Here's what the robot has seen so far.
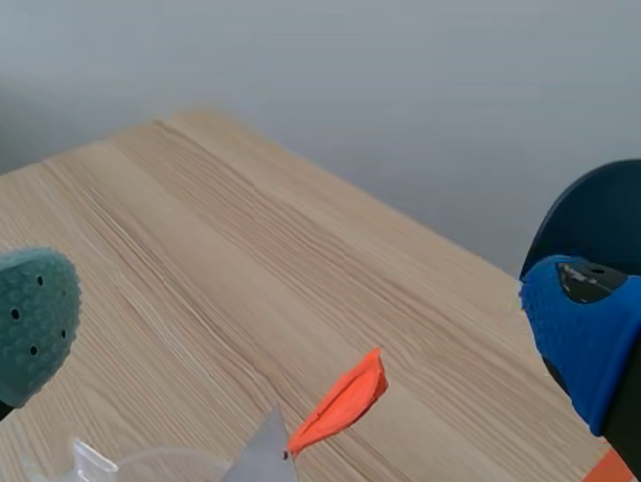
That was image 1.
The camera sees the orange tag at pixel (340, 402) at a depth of 19.2 cm.
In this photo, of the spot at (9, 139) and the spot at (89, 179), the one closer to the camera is the spot at (89, 179).
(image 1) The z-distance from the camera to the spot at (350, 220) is 54.3 cm.
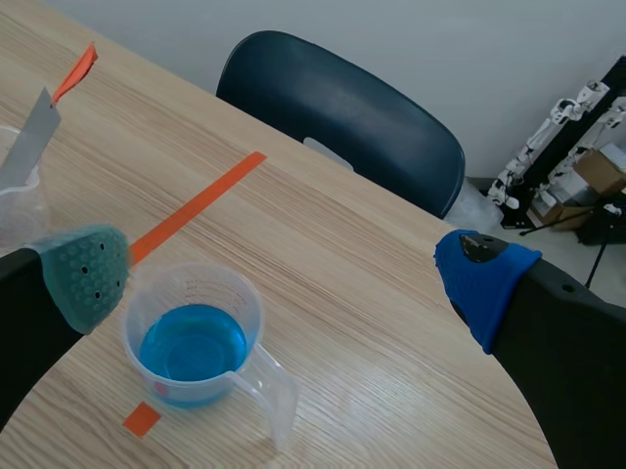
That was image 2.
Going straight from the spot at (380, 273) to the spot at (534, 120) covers 142.2 cm.
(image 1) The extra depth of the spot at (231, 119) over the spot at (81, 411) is 34.9 cm.
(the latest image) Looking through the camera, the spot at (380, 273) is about 44.1 cm away.
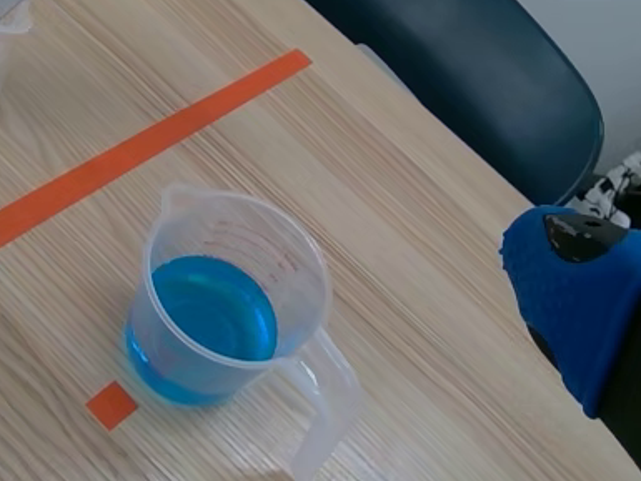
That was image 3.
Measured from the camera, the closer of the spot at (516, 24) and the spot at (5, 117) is the spot at (5, 117).
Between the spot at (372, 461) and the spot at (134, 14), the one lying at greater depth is the spot at (134, 14).
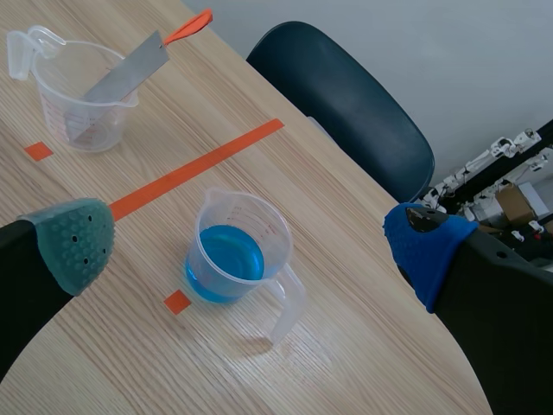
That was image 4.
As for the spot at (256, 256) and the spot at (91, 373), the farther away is the spot at (256, 256).
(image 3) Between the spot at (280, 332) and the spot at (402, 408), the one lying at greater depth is the spot at (402, 408).
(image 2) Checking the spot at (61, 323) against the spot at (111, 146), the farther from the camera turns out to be the spot at (111, 146).
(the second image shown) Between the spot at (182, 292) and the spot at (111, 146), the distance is 26.5 cm.
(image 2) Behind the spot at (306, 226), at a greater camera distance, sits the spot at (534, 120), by 105.6 cm.
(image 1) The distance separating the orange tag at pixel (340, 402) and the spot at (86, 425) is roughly 26.2 cm.
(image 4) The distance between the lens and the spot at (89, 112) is 31.8 cm.
